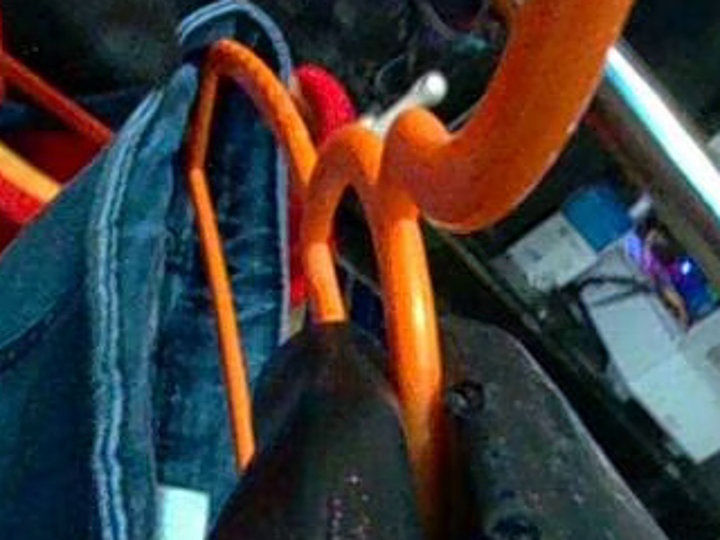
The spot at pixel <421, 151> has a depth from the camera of 7.4 centimetres.
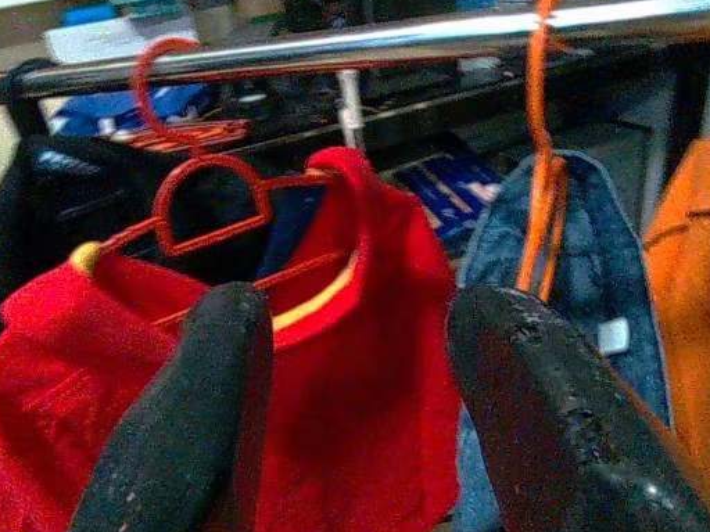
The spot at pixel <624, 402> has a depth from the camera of 6.8 centimetres.
